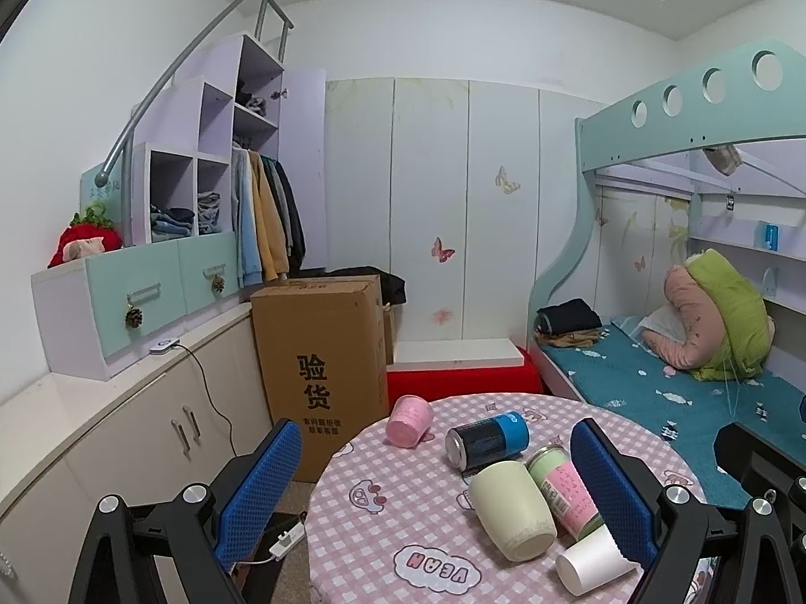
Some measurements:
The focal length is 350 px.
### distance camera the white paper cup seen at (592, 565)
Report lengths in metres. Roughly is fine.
0.25 m

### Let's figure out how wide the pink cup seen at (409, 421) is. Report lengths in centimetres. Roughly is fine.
7 cm

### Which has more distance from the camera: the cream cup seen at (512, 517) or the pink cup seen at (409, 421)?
The pink cup

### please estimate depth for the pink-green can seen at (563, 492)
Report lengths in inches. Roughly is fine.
14 in

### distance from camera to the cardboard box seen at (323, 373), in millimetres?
1189 mm

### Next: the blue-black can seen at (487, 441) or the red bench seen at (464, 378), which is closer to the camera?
The blue-black can

